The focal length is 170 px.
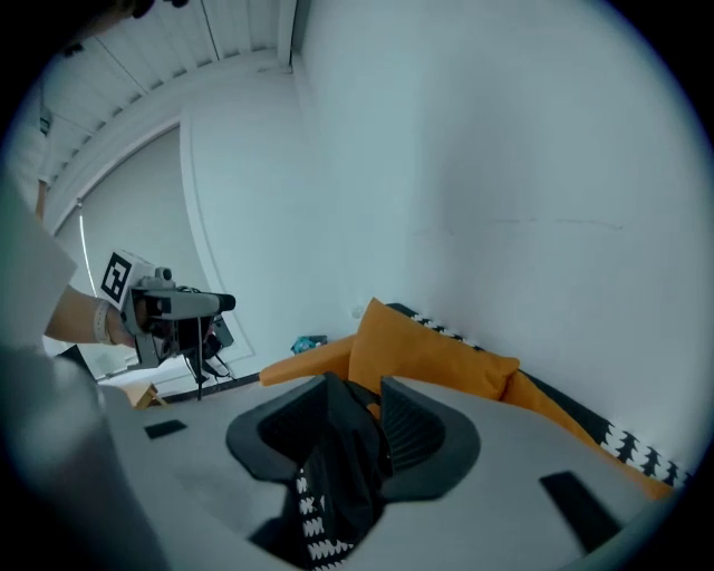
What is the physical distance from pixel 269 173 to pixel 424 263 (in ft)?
3.886

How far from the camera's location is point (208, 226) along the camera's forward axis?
0.903 metres

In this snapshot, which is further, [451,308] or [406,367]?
[451,308]

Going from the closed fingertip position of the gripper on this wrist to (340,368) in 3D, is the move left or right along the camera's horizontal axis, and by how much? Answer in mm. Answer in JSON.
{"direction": "left", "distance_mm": 61}

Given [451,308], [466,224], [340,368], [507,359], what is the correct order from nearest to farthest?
[507,359]
[466,224]
[451,308]
[340,368]

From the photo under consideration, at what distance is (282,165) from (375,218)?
0.882 m

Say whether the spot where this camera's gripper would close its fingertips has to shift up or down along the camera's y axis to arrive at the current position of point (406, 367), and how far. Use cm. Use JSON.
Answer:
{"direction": "down", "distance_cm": 13.3}

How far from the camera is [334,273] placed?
1.271 m

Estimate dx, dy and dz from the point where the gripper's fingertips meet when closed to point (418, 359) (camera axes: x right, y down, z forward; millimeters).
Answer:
(142, 108, 234)

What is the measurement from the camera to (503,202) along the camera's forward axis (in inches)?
8.61

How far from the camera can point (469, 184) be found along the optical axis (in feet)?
0.882

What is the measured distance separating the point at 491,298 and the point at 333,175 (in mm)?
1047

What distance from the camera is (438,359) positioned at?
30.2 centimetres

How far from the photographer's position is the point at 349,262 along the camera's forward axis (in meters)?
1.162

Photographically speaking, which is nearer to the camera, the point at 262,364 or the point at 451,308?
the point at 451,308

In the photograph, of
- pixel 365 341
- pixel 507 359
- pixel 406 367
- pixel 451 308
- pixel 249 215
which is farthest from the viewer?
pixel 249 215

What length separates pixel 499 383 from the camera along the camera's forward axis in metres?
0.200

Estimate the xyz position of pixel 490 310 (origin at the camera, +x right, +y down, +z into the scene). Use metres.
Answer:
(0.286, 0.052, 0.305)

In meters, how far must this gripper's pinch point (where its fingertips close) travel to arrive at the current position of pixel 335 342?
0.667

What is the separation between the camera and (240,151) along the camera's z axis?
2.782ft

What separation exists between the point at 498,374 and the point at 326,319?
123.0 cm

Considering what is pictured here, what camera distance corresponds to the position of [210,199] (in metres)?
0.862

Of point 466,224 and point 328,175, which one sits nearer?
point 466,224

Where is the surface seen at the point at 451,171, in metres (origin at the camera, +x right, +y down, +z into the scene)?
(0.202, -0.249, 0.292)

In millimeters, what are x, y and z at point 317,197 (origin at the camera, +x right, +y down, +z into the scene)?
(-285, -633, 1102)

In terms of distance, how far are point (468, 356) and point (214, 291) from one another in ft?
4.727

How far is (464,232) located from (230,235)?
1.305 m
